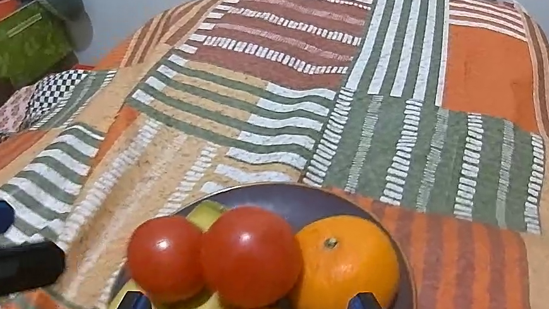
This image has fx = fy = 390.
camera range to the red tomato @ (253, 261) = 17.2 cm
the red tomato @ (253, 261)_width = 4.6 cm
